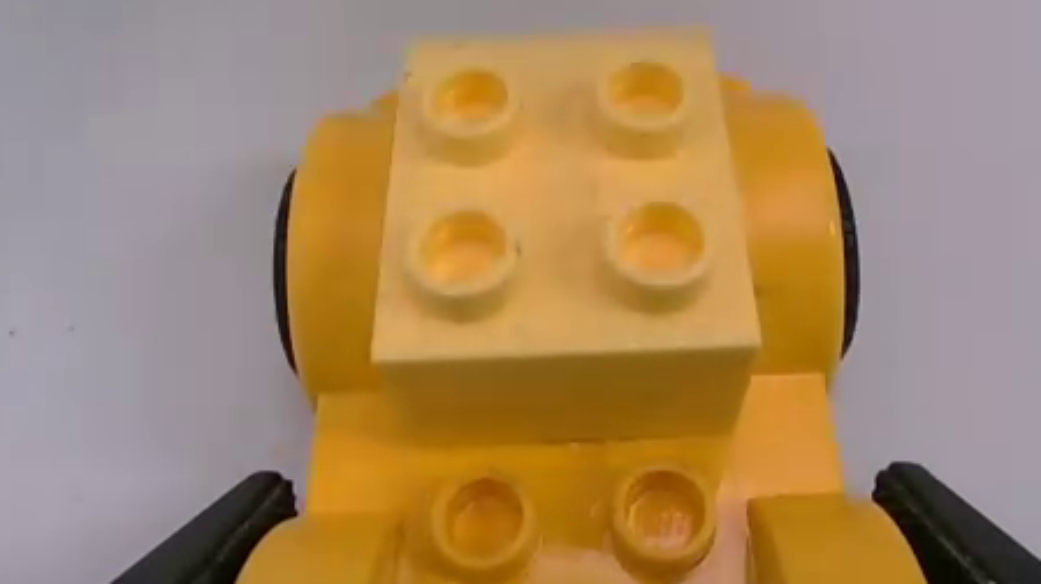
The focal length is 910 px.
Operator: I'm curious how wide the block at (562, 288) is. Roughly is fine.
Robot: Roughly 3 cm.
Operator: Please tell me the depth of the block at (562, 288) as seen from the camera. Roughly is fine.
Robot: Around 8 cm.
